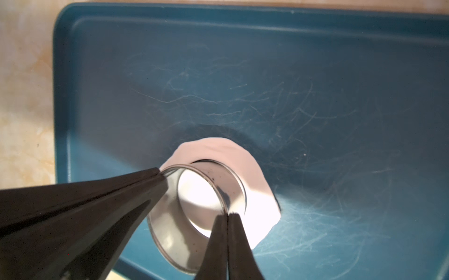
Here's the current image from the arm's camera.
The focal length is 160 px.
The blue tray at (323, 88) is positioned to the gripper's right.
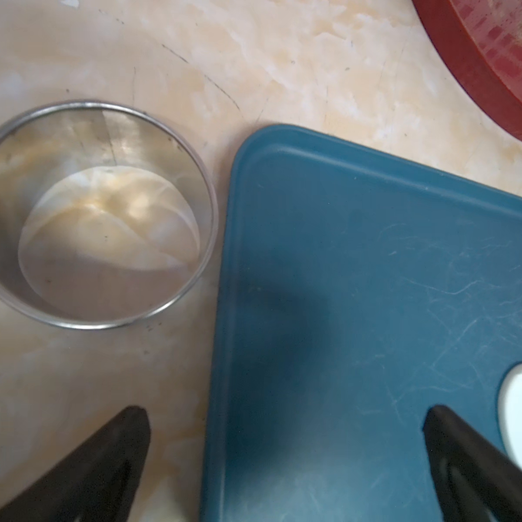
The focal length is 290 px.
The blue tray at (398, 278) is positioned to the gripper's right.
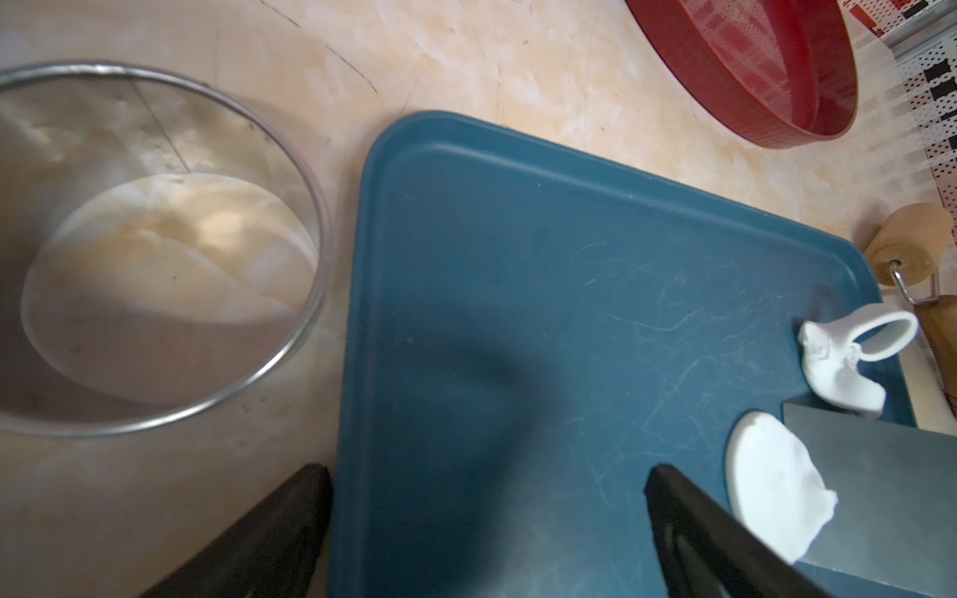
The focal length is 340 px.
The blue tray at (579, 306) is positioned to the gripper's right.
